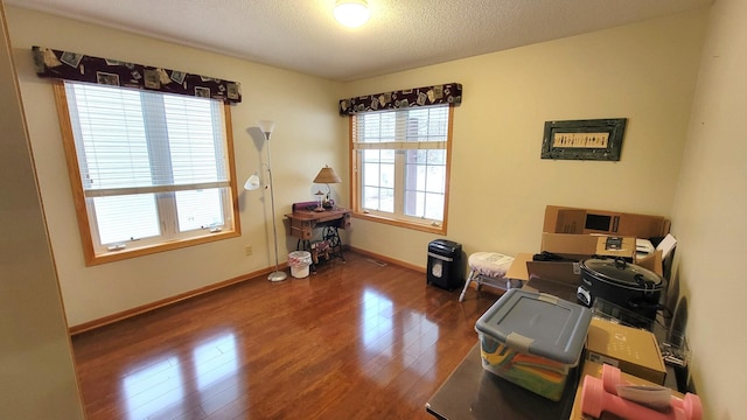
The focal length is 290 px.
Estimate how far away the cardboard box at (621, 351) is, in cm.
91.1
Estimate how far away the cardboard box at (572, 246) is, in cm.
193.8
